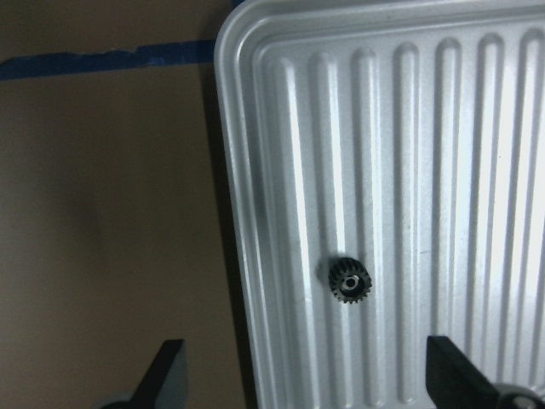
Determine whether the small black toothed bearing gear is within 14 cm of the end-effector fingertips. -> Yes.
